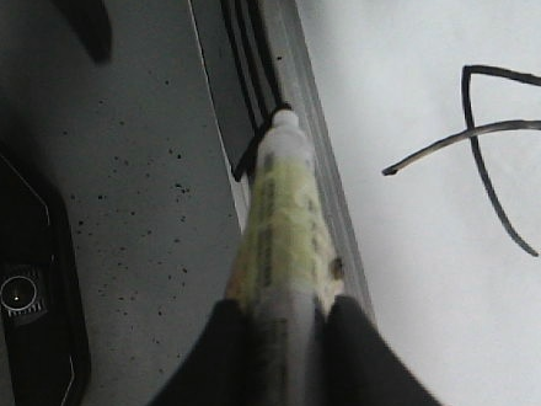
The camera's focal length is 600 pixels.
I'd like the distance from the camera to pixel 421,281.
26.9 cm

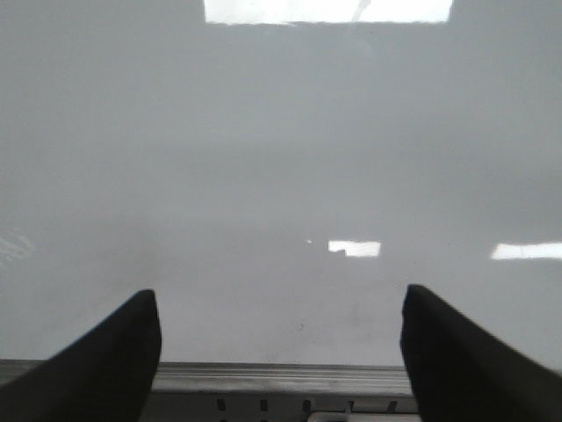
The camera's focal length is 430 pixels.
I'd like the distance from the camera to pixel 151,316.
10.6 cm

